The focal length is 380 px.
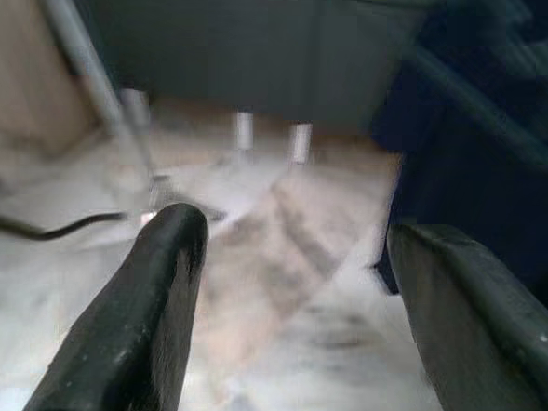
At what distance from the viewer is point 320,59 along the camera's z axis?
87.2 centimetres

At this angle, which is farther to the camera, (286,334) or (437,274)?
(286,334)

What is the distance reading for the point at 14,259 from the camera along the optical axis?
91.1 centimetres

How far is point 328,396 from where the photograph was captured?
75.1cm

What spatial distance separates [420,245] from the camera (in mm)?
84

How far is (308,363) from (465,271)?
2.586 ft

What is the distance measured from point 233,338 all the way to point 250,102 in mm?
591

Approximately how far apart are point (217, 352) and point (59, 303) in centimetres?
38.0

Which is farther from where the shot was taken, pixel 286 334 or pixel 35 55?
pixel 35 55

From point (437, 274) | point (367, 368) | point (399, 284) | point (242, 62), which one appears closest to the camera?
point (437, 274)

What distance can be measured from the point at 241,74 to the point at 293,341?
2.132ft

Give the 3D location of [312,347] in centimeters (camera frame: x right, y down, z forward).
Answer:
(8.2, 30.7, 81.1)

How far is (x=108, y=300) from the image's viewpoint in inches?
2.39

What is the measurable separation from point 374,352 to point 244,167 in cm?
65.2

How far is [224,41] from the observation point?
0.90 m

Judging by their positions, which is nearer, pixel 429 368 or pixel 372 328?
pixel 429 368

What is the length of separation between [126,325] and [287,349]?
80.3cm

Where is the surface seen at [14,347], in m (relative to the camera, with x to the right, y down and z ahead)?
(-0.544, 0.298, 0.779)

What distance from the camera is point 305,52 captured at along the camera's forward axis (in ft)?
2.85

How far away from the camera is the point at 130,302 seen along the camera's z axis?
2.36 inches

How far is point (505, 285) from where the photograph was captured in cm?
6.6

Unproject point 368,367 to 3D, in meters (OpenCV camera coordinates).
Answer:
(0.200, 0.344, 0.794)

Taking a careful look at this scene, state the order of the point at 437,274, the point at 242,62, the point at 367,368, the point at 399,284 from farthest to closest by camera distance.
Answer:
the point at 242,62
the point at 367,368
the point at 399,284
the point at 437,274
